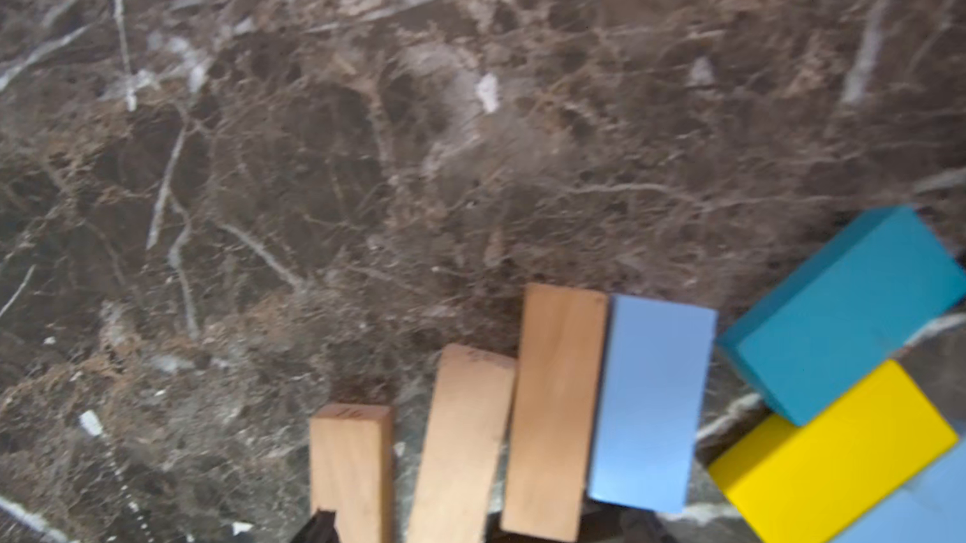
If the light-blue block at 659,337 were nudged toward the picture's centre line, which way would it travel, left or right? left
From the camera's view, does putting your hand on the left side of the light-blue block at 659,337 and pushing move the light-blue block at 659,337 toward the wood block at 472,395? no
